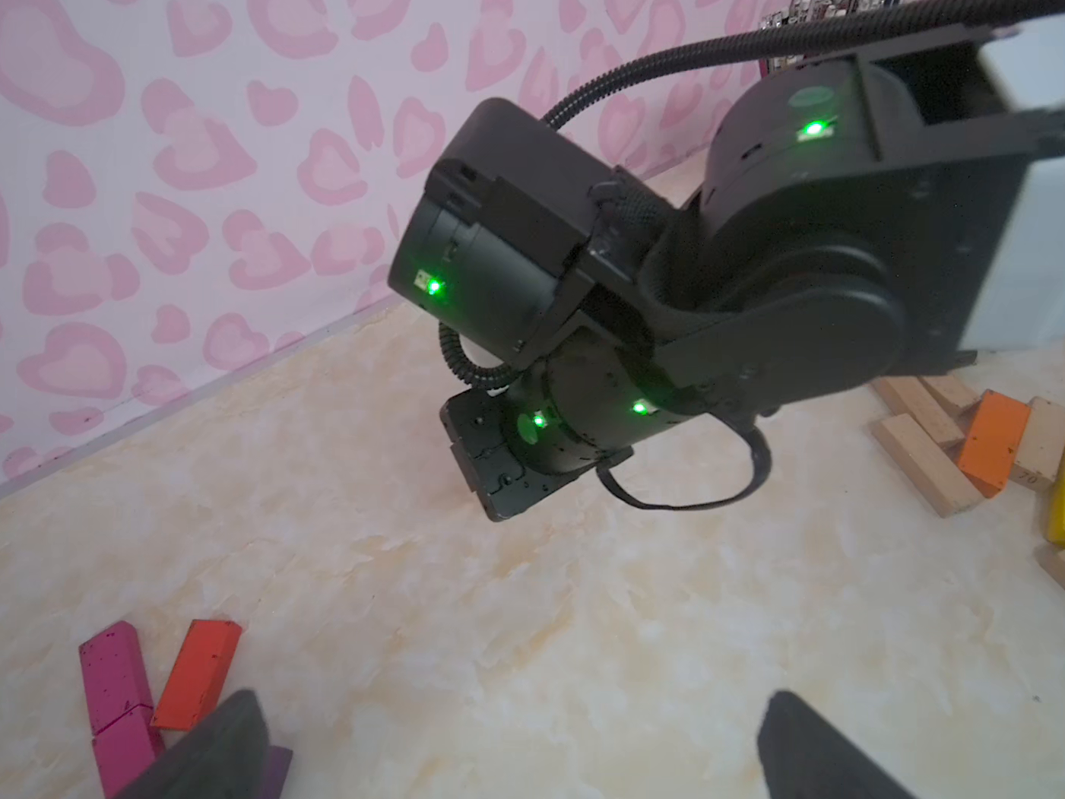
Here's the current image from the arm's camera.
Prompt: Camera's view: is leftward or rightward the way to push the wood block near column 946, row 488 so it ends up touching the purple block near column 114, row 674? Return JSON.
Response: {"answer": "leftward"}

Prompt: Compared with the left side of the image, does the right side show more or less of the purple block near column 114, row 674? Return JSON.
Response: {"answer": "less"}

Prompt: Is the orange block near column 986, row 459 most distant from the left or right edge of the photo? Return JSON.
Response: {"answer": "left"}

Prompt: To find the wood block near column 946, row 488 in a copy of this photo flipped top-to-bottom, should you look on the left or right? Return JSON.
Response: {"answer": "right"}

